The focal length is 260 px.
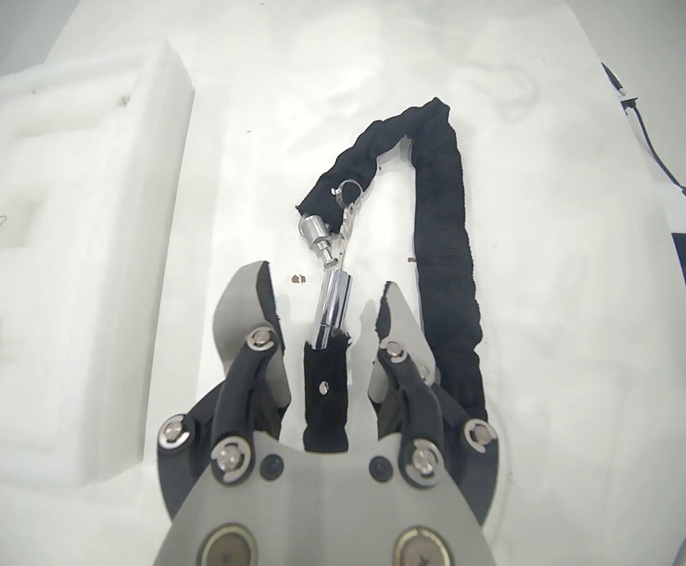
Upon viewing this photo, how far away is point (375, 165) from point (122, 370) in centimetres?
21.5

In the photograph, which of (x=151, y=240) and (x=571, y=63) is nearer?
(x=151, y=240)

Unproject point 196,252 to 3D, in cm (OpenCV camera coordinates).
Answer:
(-9.5, -2.5, 18.1)

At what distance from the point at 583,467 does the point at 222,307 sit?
0.728ft

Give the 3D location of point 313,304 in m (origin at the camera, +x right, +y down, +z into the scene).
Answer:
(-0.010, 0.011, 0.169)

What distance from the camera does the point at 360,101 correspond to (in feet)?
0.685

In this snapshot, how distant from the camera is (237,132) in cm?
20.6

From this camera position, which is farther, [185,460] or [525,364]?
[525,364]

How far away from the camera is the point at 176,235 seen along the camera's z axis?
186 mm

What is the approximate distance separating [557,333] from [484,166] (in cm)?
12.9

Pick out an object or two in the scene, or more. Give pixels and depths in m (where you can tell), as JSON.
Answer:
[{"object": "thin black cable", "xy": [650, 147]}, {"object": "black fabric sleeve", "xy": [446, 213], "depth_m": 0.165}, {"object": "key", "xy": [347, 222], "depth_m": 0.179}]

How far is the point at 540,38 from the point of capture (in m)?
0.222

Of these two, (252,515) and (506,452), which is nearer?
(252,515)

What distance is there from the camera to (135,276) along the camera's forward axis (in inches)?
6.24

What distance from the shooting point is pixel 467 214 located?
0.182m

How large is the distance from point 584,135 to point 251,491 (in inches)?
12.52

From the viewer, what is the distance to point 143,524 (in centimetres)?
13.9

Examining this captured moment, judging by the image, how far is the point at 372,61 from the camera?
0.720 ft
